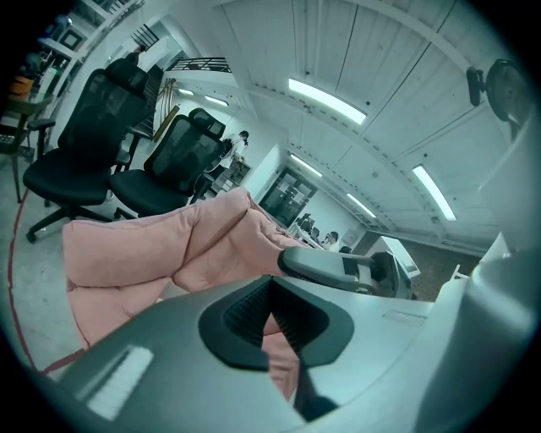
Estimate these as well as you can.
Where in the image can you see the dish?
This photo doesn't show any dish.
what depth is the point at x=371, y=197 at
about 3.67m
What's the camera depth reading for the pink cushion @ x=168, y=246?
about 0.36m
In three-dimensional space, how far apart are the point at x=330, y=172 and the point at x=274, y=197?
about 2.33m
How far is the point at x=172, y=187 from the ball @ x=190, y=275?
There isn't a ball in this view.
